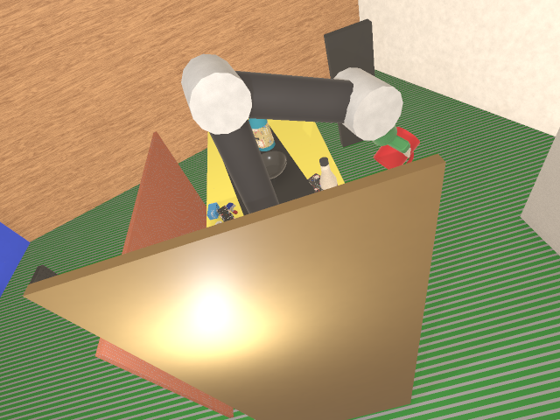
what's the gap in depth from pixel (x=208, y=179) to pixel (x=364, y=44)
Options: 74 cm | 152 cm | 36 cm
74 cm
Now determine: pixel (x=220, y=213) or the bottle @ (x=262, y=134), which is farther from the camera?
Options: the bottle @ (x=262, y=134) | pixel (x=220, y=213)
pixel (x=220, y=213)
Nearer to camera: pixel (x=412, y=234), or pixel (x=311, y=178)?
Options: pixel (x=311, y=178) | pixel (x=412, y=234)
pixel (x=412, y=234)
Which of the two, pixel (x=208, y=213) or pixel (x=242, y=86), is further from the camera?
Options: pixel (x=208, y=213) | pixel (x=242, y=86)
pixel (x=208, y=213)
